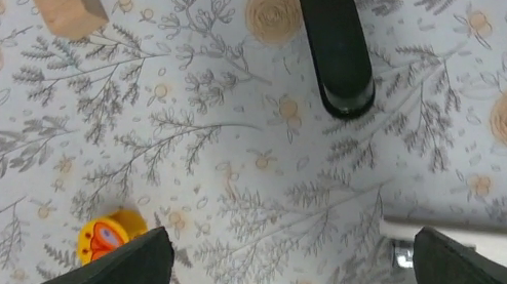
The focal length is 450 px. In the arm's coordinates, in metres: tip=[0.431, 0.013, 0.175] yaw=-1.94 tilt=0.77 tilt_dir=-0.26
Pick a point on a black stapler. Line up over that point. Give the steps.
Black stapler: at (332, 24)
Spot straight below the gripper: (319, 181)
Gap right in the picture: about 0.011 m
Gap up in the picture: about 0.093 m
Picture right, in the arm's axes = (cos(yaw), sin(yaw)) = (cos(-1.94), sin(-1.94)) = (-0.361, -0.933)
Picture up, in the arm's axes = (-sin(yaw), cos(yaw)) = (0.933, -0.361)
Move = gap right * picture right + gap up * picture up = 0.011 * (-0.361, -0.933) + 0.093 * (0.933, -0.361) = (0.083, -0.044) m
Goal = tip + move = (0.431, 0.013) + (0.083, -0.044) = (0.514, -0.031) m
Length of the move = sqrt(0.083^2 + (-0.044)^2) = 0.094 m
Already lined up (within 0.02 m)? 0.094 >= 0.02, so no
